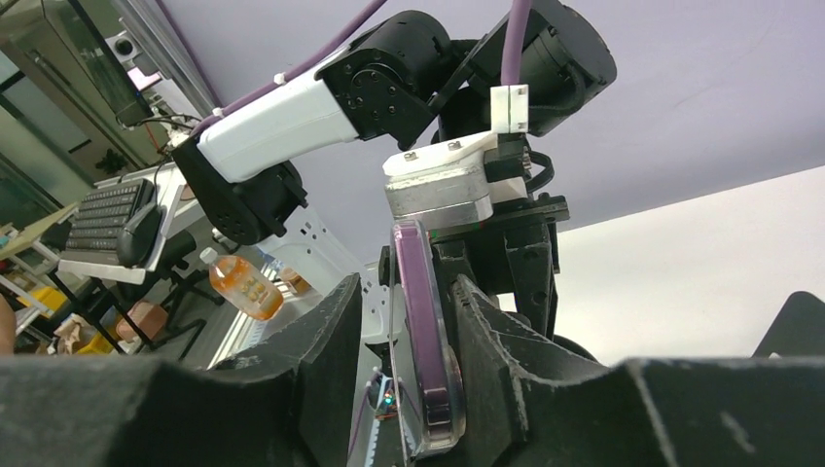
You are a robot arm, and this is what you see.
> Distance, please: fingertips to the phone at pixel (425,331).
Approximately 0.026m
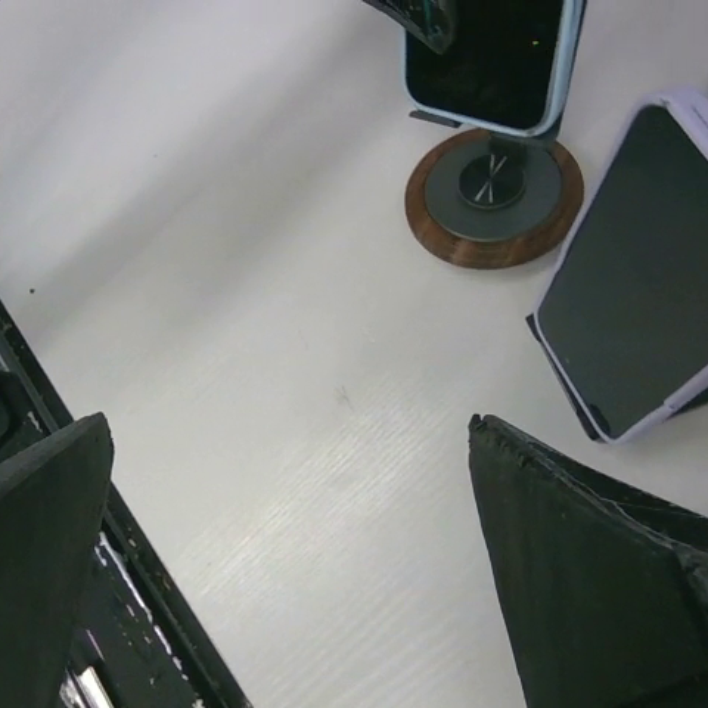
> Distance, please: fingertips to the purple phone at pixel (676,266).
Approximately 0.138m
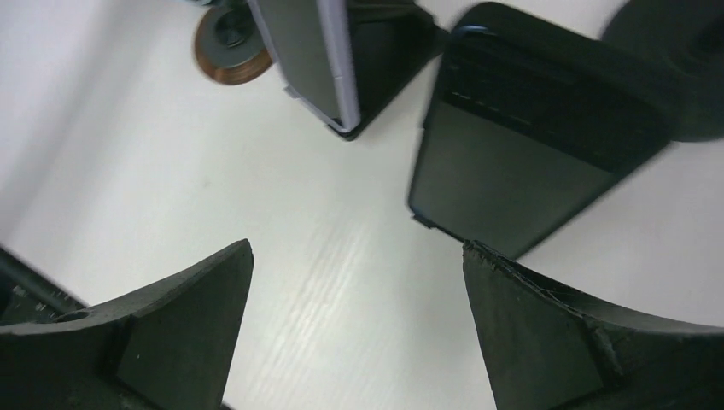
> Distance, please: fingertips to the lavender-cased phone at pixel (307,51).
Approximately 0.128m
